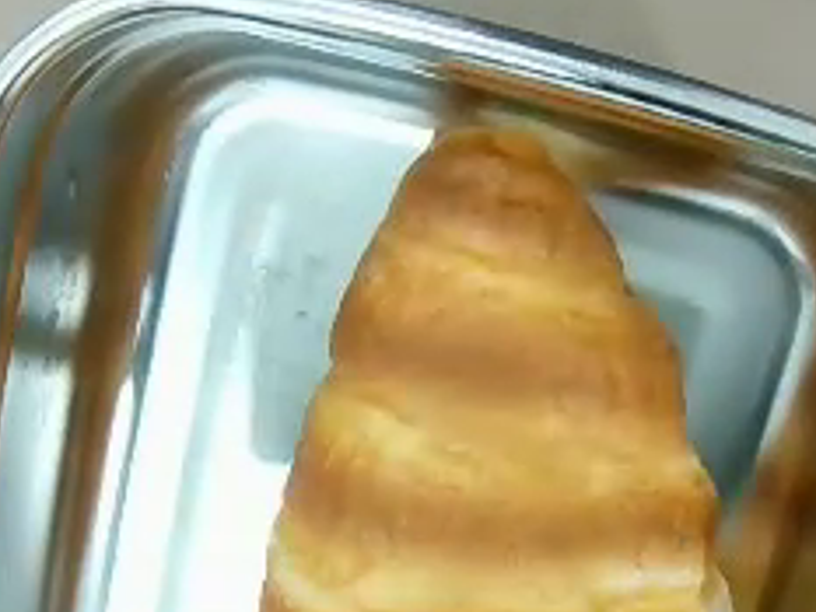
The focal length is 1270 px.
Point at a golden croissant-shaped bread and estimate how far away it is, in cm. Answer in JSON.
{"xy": [495, 596], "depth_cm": 16.1}
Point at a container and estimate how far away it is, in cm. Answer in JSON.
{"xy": [183, 159], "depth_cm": 18.3}
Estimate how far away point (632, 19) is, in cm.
17.6
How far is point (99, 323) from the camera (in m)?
0.184
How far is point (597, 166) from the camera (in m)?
0.176
